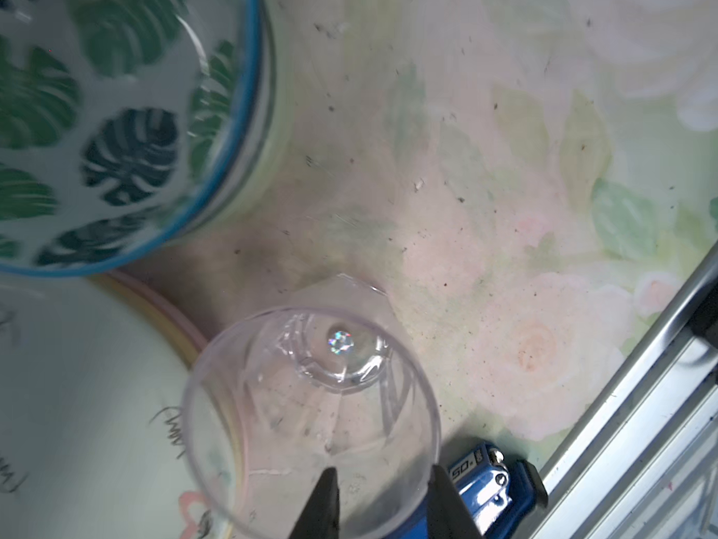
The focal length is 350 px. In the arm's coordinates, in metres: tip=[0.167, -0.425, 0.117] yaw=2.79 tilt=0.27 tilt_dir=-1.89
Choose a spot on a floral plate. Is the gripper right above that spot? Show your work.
Floral plate: at (3, 425)
Spot straight below the gripper: (378, 336)
Gap right in the picture ≈ -0.199 m
Gap up in the picture ≈ -0.038 m
Picture right, in the arm's axes = (cos(yaw), sin(yaw)) = (cos(2.79), sin(2.79)) = (-0.939, 0.344)
Picture up, in the arm's axes = (-sin(yaw), cos(yaw)) = (-0.344, -0.939)
Move = gap right · picture right + gap up · picture up = -0.199 · (-0.939, 0.344) + (-0.038) · (-0.344, -0.939) = (0.200, -0.033) m
Goal = tip + move = (0.167, -0.425) + (0.200, -0.033) = (0.367, -0.458) m
Distance to move = √(0.200² + (-0.033)²) = 0.203 m
Lined up (within 0.02 m)? 0.203 ≥ 0.02, so no
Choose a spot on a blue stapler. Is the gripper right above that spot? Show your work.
Blue stapler: at (484, 473)
Spot straight below the gripper: (378, 336)
Gap right in the picture ≈ 0.057 m
Gap up in the picture ≈ -0.062 m
Picture right, in the arm's axes = (cos(yaw), sin(yaw)) = (cos(2.79), sin(2.79)) = (-0.939, 0.344)
Picture up, in the arm's axes = (-sin(yaw), cos(yaw)) = (-0.344, -0.939)
Move = gap right · picture right + gap up · picture up = 0.057 · (-0.939, 0.344) + (-0.062) · (-0.344, -0.939) = (-0.032, 0.078) m
Goal = tip + move = (0.167, -0.425) + (-0.032, 0.078) = (0.135, -0.347) m
Distance to move = √((-0.032)² + 0.078²) = 0.084 m
Lined up (within 0.02 m)? 0.084 ≥ 0.02, so no
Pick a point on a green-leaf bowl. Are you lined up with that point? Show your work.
Green-leaf bowl: at (31, 101)
Spot straight below the gripper: (378, 336)
Gap right in the picture ≈ -0.124 m
Gap up in the picture ≈ 0.104 m
Picture right, in the arm's axes = (cos(yaw), sin(yaw)) = (cos(2.79), sin(2.79)) = (-0.939, 0.344)
Picture up, in the arm's axes = (-sin(yaw), cos(yaw)) = (-0.344, -0.939)
Move = gap right · picture right + gap up · picture up = -0.124 · (-0.939, 0.344) + 0.104 · (-0.344, -0.939) = (0.081, -0.140) m
Goal = tip + move = (0.167, -0.425) + (0.081, -0.140) = (0.248, -0.565) m
Distance to move = √(0.081² + (-0.140)²) = 0.162 m
Lined up (within 0.02 m)? 0.162 ≥ 0.02, so no
